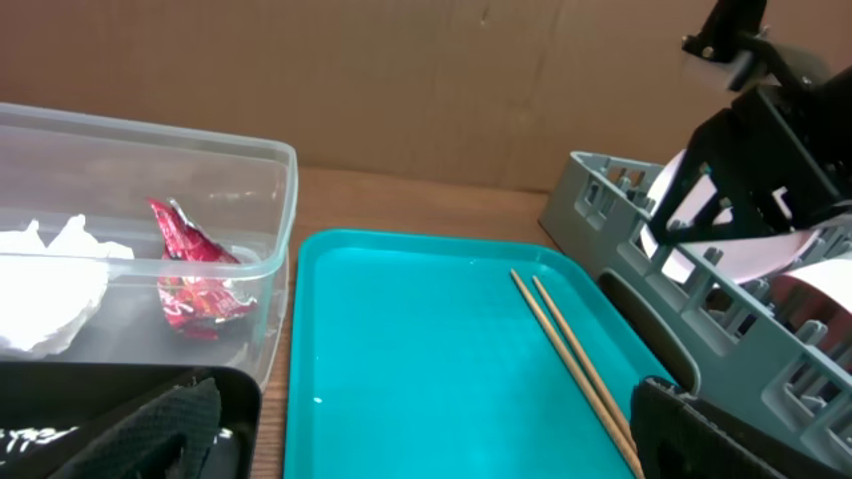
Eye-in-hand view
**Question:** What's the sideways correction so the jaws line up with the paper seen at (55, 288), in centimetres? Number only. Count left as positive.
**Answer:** 18.1

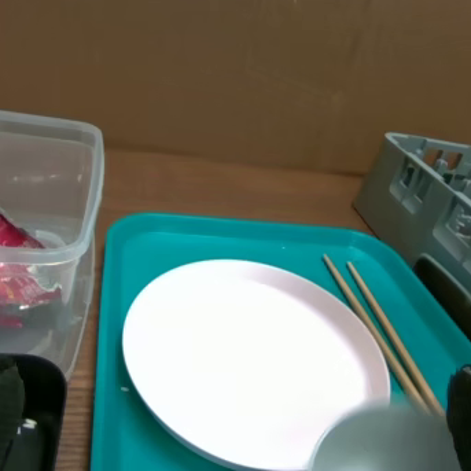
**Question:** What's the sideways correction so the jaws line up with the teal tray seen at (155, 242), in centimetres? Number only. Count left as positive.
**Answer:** 7.7

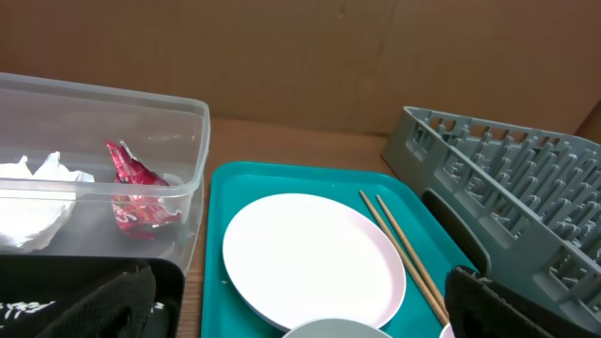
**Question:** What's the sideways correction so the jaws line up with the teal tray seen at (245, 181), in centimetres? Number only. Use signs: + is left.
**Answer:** 7.7

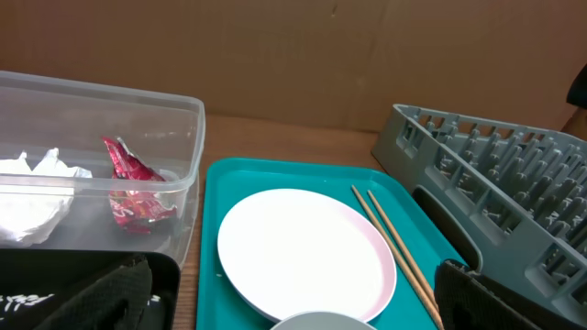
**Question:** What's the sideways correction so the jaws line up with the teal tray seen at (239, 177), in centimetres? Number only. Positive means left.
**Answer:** 7.7

